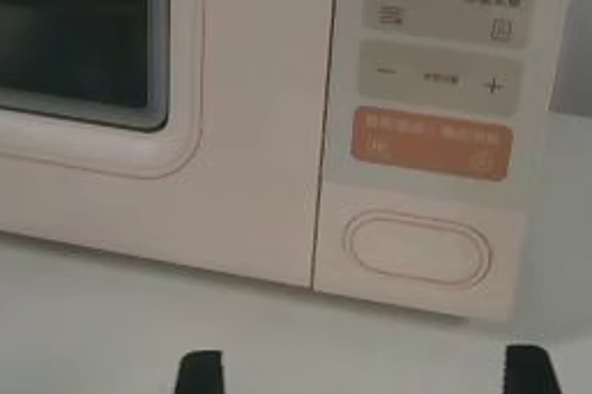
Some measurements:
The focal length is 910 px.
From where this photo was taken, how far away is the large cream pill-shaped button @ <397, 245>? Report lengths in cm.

The large cream pill-shaped button @ <397, 245> sits about 36.0 cm away.

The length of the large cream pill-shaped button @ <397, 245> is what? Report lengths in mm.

58 mm, roughly.

